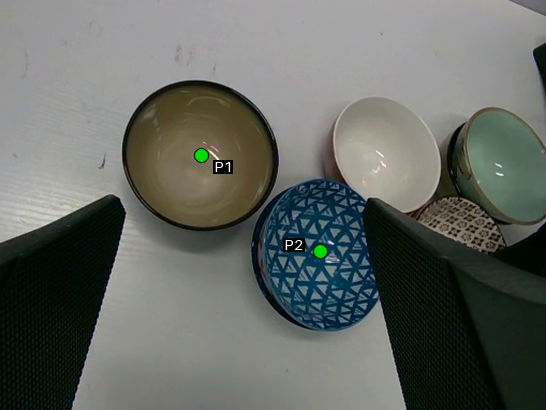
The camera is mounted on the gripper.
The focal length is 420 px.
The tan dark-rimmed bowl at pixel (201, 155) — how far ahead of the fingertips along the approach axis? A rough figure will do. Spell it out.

One hundred fifty-nine millimetres

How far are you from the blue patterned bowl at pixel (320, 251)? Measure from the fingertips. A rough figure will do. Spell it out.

Two hundred fifty-one millimetres

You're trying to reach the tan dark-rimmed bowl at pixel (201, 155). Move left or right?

Left

